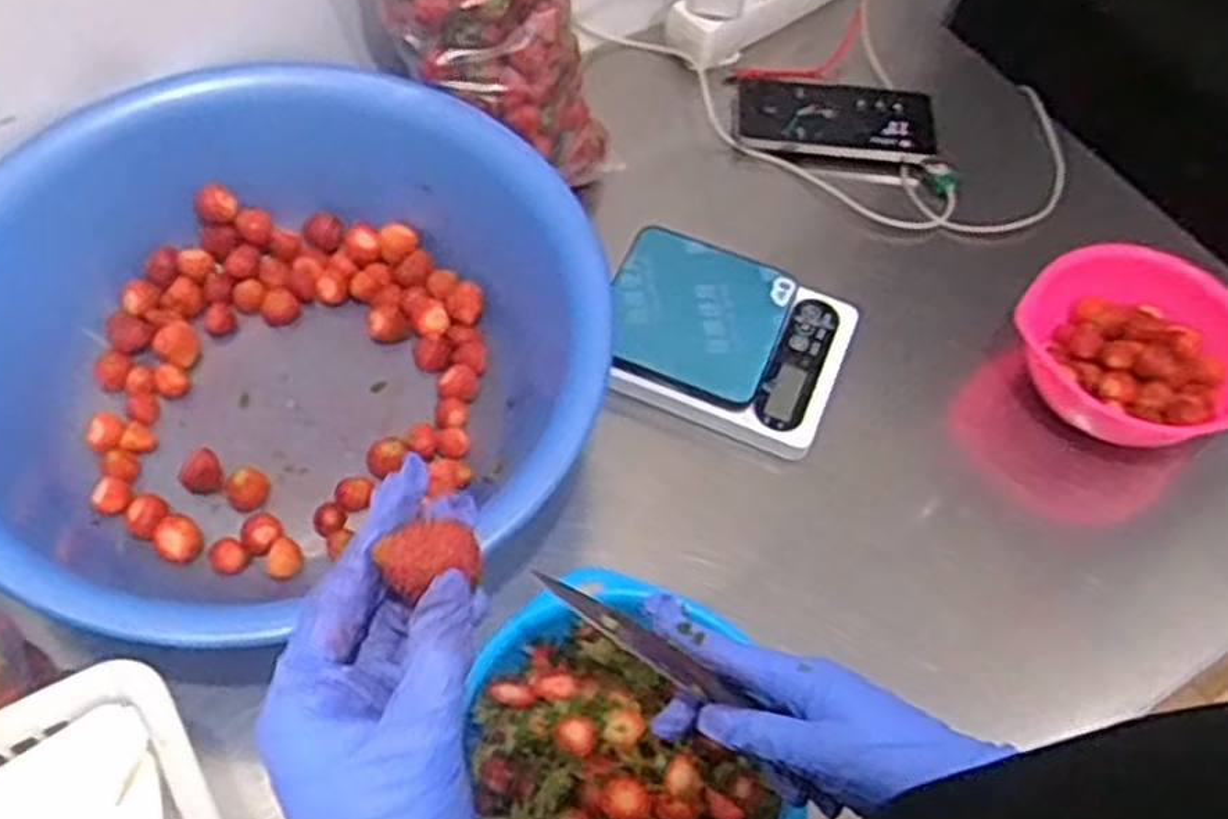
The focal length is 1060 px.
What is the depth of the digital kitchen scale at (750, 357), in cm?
76.0
